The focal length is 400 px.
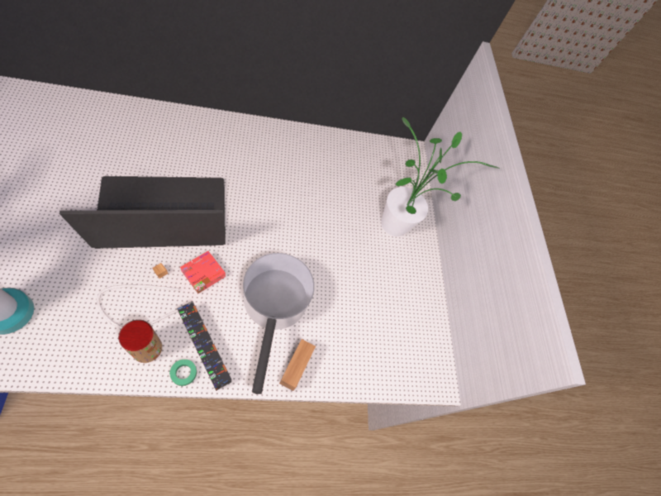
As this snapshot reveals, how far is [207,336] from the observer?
3.005 ft

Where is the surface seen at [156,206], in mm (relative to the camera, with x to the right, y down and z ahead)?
(-467, -112, 1074)

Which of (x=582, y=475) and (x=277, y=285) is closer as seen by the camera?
(x=277, y=285)

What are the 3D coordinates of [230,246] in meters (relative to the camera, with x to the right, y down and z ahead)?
(-0.268, -0.003, 1.077)

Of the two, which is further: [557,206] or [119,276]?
[557,206]

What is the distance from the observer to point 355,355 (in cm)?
100.9

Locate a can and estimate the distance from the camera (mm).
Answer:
(140, 341), 808 mm

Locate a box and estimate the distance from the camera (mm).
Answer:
(202, 272), 998 mm

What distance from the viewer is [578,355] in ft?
6.854

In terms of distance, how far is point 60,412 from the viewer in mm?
1517

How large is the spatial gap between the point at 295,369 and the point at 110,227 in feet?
1.718

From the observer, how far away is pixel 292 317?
0.927m

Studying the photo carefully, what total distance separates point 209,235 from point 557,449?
1.851 meters

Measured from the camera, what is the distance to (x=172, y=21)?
1.032m

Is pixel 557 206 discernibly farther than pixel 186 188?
Yes

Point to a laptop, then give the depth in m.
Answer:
(154, 221), 0.892 m

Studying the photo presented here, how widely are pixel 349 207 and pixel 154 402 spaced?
3.697 ft

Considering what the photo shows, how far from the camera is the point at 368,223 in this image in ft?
3.947

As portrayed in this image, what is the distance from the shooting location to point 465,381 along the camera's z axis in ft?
3.256

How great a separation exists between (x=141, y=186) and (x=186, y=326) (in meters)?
0.434
